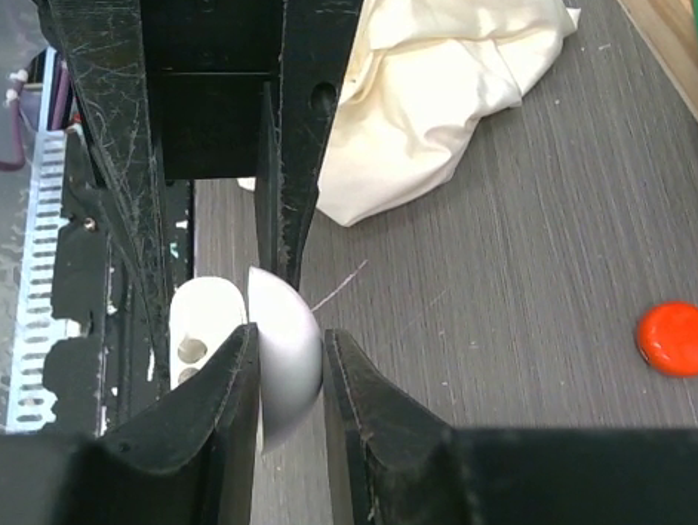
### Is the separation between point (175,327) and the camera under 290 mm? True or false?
True

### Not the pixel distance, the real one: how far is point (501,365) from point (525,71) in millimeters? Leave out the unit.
222

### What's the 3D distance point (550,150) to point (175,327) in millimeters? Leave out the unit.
379

